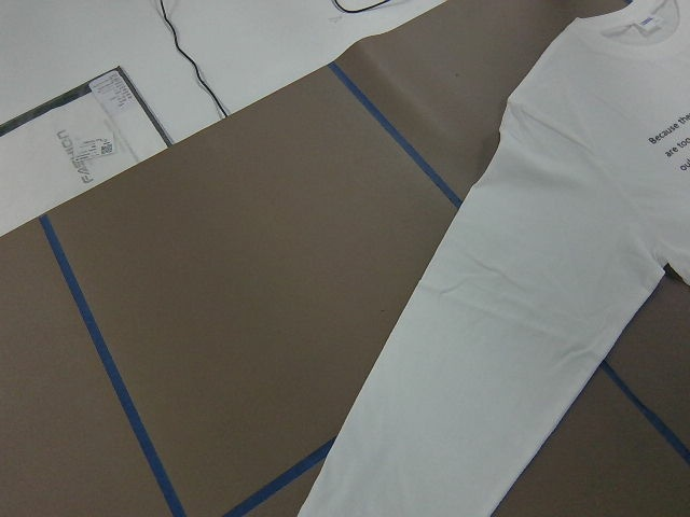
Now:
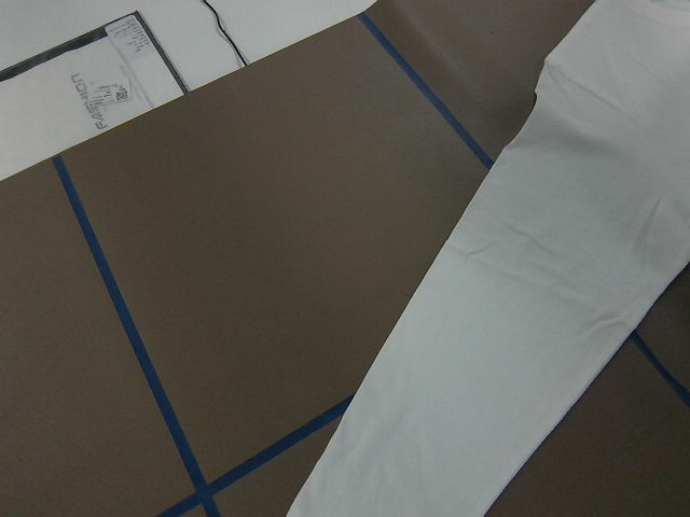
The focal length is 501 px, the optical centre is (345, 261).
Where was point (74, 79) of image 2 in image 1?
[60, 135]
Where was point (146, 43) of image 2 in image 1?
[128, 97]
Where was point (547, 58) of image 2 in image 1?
[509, 98]
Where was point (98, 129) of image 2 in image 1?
[84, 184]
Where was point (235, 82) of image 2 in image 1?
[216, 134]
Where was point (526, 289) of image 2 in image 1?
[498, 324]
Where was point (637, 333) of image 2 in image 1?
[607, 362]
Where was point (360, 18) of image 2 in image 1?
[331, 68]
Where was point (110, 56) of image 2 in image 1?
[94, 111]
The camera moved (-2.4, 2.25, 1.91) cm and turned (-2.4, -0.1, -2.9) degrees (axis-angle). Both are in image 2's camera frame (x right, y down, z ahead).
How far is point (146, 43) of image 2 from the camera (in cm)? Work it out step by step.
In image 1: (128, 97)
Lens distortion: small
Without the rotation = (128, 97) rotated by (2.4, 0.1, 2.9) degrees = (135, 63)
Disparity in y = 63 - 43 = 20 px
Pixels from centre = 63 - 261 = -198 px
Depth = (focal length × move down - pixels from centre × move ahead) / disparity = (501 × 2.25 - (-198) × 1.91) / 20 = (1127.25 - (-378.18)) / 20 = 1505.43 / 20 = 75.3 cm
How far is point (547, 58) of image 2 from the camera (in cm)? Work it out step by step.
In image 1: (509, 98)
Lens distortion: small
Without the rotation = (509, 98) rotated by (2.4, 0.1, 2.9) degrees = (521, 83)
Disparity in x = 521 - 547 = -26 px
Pixels from centre = 521 - 345 = 176 px
Depth = (focal length × move right - pixels from centre × move ahead) / disparity = (501 × (-2.4) - 176 × 1.91) / (-26) = (-1202.4 - 336.16) / (-26) = -1538.56 / (-26) = 59.2 cm
